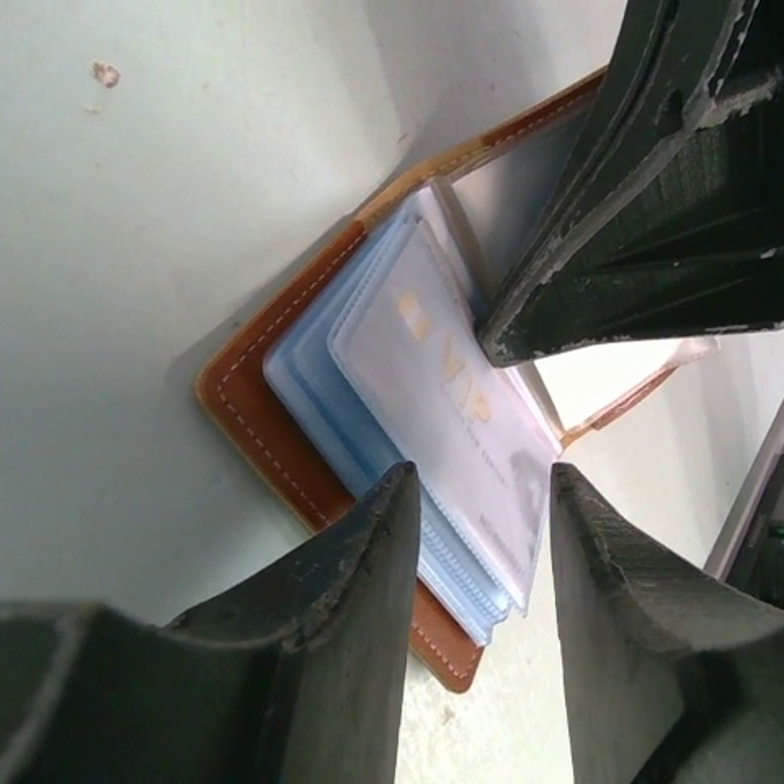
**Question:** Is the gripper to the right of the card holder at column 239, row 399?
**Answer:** Yes.

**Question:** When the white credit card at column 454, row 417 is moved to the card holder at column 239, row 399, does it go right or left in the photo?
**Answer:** Left.

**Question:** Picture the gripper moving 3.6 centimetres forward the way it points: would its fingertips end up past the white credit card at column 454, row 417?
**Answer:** Yes.

